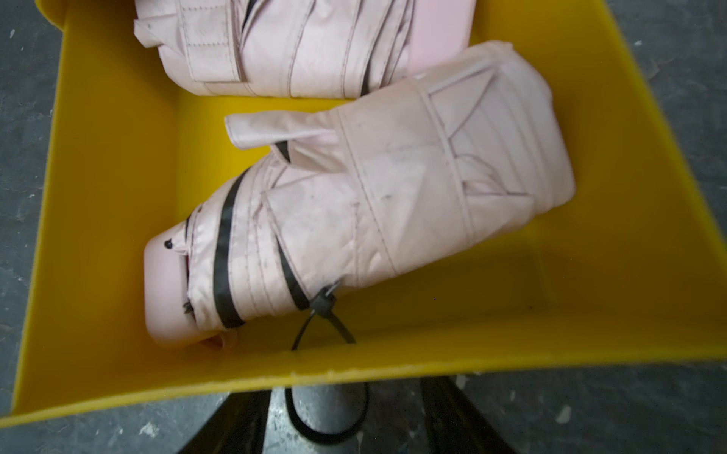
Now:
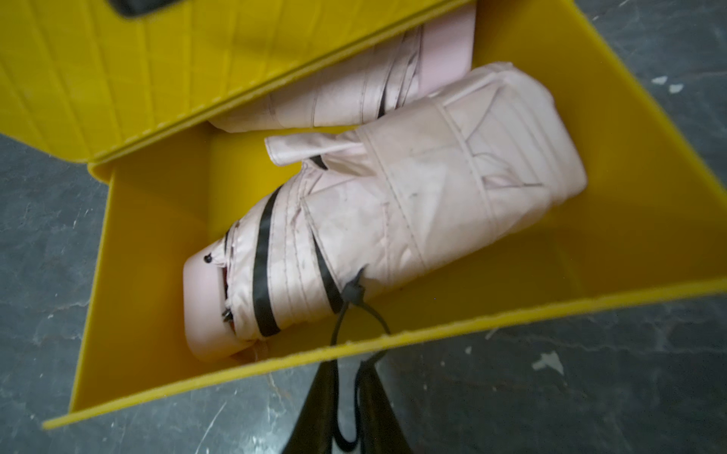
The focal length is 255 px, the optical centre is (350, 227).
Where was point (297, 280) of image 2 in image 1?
moved
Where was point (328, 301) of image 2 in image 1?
moved
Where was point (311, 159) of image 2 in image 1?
moved
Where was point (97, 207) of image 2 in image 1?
hidden
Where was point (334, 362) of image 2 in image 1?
on the gripper
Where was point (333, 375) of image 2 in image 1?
on the gripper
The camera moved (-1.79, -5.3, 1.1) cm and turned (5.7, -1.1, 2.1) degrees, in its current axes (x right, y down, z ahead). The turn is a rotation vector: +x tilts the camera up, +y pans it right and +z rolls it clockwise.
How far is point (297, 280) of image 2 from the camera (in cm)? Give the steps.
In image 1: it moved, so can't triangulate
Depth by eye: about 9.5 cm
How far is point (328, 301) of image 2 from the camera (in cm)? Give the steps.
In image 1: it moved, so can't triangulate
Depth by eye: about 9.5 cm
